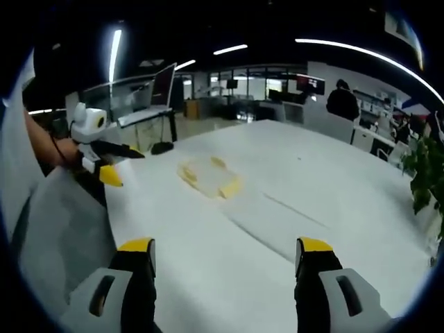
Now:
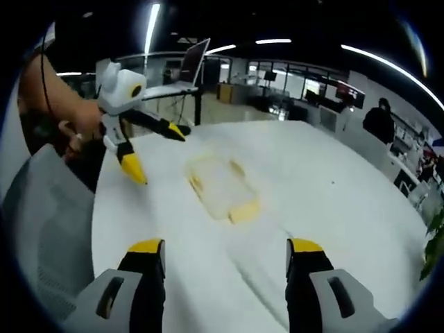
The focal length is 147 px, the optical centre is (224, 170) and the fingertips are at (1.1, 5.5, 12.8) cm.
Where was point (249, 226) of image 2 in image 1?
[237, 197]
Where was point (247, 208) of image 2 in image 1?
[233, 186]
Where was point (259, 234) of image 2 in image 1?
[246, 201]
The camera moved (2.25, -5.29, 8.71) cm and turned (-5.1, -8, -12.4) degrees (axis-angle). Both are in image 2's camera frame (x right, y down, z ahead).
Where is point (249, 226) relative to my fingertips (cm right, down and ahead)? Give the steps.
Same point in image 1: (237, 197)
Lens distortion: too large to triangulate
Depth by eye ≈ 23.1 cm
Right of the camera ≈ 4.2 cm
Down from the camera ≈ 9.4 cm
Offset = (right, down, depth) - fingertips = (4.2, 9.4, 23.1) - (1.1, 5.5, 12.8) = (3.1, 3.9, 10.3) cm
Would closing now pinch that exact spot? no
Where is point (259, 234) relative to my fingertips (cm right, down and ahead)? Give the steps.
Same point in image 1: (246, 201)
Lens distortion: too large to triangulate
Depth by eye ≈ 21.9 cm
Right of the camera ≈ 5.7 cm
Down from the camera ≈ 10.5 cm
Offset = (right, down, depth) - fingertips = (5.7, 10.5, 21.9) - (1.1, 5.5, 12.8) = (4.6, 5.0, 9.1) cm
Would closing now pinch that exact spot? no
